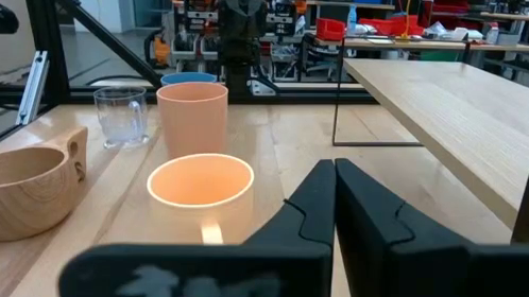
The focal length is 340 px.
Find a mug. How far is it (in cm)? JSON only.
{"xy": [199, 186], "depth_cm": 32.1}
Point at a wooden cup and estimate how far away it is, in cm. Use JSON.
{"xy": [19, 185], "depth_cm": 30.7}
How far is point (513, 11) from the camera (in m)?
3.665
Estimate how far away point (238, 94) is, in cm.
74.6
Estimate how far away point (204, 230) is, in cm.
24.0
